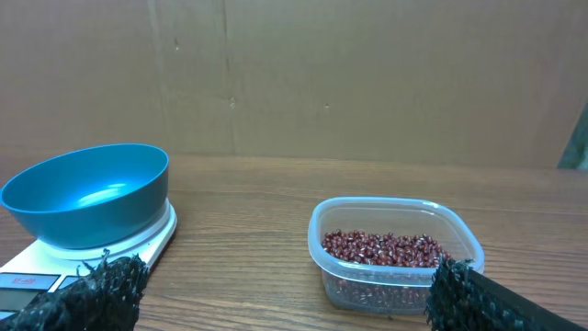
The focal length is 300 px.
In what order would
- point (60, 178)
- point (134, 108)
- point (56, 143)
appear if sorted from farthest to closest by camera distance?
1. point (56, 143)
2. point (134, 108)
3. point (60, 178)

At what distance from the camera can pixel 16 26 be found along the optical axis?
584mm

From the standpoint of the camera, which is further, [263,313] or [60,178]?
[60,178]

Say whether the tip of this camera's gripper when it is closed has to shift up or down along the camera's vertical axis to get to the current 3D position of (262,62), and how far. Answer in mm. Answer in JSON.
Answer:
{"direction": "up", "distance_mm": 227}

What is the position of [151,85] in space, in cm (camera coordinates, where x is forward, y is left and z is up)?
(60.7, 28.7, 16.0)

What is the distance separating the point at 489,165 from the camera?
23.70 inches

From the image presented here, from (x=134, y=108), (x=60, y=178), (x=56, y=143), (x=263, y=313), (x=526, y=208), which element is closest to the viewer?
(x=263, y=313)

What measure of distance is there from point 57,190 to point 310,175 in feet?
1.257

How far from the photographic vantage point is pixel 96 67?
0.602m

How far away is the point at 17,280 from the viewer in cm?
30.3

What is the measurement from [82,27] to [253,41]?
336mm

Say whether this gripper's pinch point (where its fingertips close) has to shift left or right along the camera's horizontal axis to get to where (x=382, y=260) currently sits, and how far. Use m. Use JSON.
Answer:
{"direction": "right", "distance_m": 0.090}

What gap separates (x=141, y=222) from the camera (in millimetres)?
336

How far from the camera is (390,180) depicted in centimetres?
54.5

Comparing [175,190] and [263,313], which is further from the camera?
[175,190]

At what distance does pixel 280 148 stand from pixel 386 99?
0.233 metres

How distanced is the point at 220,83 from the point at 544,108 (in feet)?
1.999

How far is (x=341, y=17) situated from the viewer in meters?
0.518

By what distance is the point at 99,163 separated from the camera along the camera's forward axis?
411 millimetres

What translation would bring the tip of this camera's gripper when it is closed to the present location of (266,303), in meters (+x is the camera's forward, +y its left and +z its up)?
(0.209, 0.025, -0.108)

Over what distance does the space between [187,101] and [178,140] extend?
92mm

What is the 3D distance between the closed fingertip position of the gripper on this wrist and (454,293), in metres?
0.048

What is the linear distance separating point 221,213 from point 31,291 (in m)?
0.224

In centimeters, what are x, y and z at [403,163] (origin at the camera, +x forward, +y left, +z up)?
(61.2, -23.0, 0.2)

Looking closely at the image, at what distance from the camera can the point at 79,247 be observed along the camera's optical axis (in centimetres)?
31.2

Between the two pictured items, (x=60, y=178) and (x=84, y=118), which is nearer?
(x=60, y=178)

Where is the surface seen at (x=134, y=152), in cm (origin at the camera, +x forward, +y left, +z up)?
(41.9, 22.1, 1.7)
